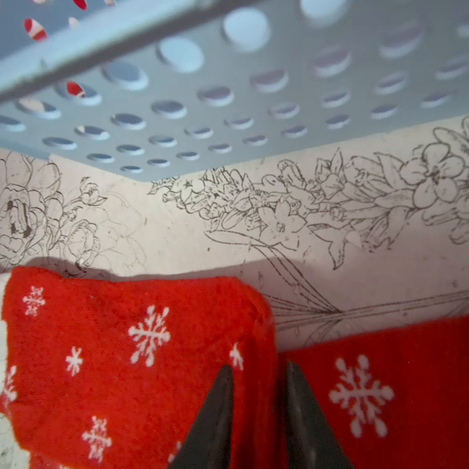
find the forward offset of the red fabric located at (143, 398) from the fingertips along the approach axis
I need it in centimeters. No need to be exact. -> 1 centimeter.
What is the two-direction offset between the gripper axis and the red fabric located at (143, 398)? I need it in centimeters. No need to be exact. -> Aligning the claw with the red fabric located at (143, 398) in the gripper frame takes 5 centimeters to the left and 3 centimeters down.
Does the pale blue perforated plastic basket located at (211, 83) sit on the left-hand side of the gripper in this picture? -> Yes.
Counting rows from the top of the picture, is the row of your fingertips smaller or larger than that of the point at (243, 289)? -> The row number is larger for the fingertips.
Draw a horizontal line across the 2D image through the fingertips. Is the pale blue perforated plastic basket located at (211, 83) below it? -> No.
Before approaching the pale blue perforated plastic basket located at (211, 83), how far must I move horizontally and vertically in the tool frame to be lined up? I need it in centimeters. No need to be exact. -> The gripper should go 1 centimeter to the left and 9 centimeters up.
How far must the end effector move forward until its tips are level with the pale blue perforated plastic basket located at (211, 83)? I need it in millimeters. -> 11 millimeters.
